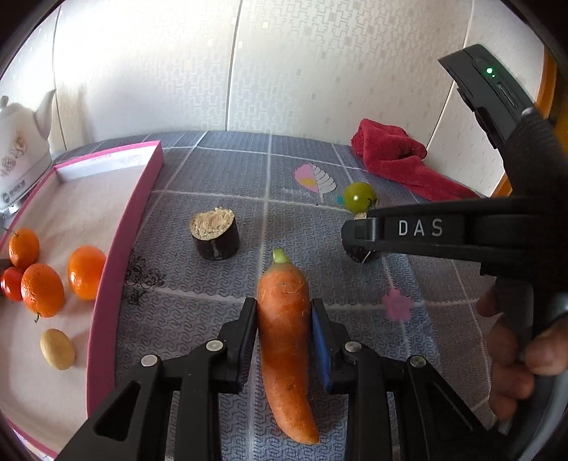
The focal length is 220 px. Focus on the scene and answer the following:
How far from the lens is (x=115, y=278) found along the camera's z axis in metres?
0.11

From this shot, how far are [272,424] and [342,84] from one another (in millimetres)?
406

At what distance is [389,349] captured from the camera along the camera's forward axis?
0.12 meters

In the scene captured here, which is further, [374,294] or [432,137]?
[432,137]

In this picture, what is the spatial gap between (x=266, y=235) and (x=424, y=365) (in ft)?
0.46

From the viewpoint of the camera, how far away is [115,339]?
94mm

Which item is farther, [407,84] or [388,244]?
[407,84]

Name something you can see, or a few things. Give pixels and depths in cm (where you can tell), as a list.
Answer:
- red tomato [11, 284]
- small potato [58, 349]
- green tomato [359, 195]: 19.0 cm
- orange carrot [286, 340]: 9.6 cm
- pink tray [117, 241]: 11.2 cm

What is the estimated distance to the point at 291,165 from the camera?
10.09 inches

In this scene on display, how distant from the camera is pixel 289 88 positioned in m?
0.27

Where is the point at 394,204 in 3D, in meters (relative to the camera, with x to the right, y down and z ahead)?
(0.139, -0.053, 0.241)

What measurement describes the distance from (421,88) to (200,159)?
15.40 inches

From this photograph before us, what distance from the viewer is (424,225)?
0.06 metres

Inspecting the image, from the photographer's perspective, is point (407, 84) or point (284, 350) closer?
point (284, 350)

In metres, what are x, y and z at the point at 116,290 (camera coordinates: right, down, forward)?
(-0.104, 0.027, 0.106)

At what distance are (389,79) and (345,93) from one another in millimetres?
87

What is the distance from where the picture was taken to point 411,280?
162mm

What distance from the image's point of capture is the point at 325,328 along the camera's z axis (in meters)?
0.09
